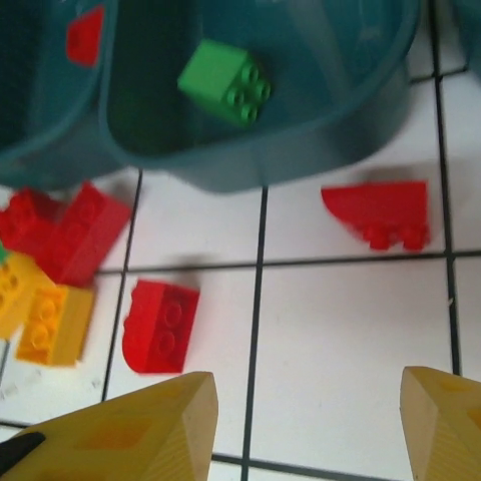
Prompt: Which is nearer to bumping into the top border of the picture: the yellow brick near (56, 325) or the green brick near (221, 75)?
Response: the green brick

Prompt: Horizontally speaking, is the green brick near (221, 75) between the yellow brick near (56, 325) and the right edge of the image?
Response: yes

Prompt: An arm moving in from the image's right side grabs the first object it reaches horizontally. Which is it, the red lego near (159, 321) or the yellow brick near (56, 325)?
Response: the red lego

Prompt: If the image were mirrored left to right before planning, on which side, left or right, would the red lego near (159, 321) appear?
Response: right

